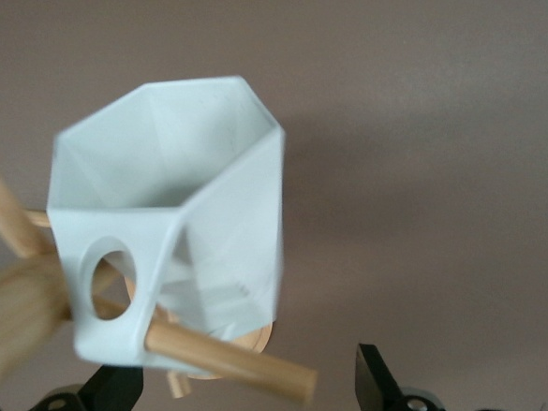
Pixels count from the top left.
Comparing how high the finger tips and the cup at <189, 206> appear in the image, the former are lower.
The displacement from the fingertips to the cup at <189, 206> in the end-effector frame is 1 cm to the left, 7 cm up and 5 cm back.
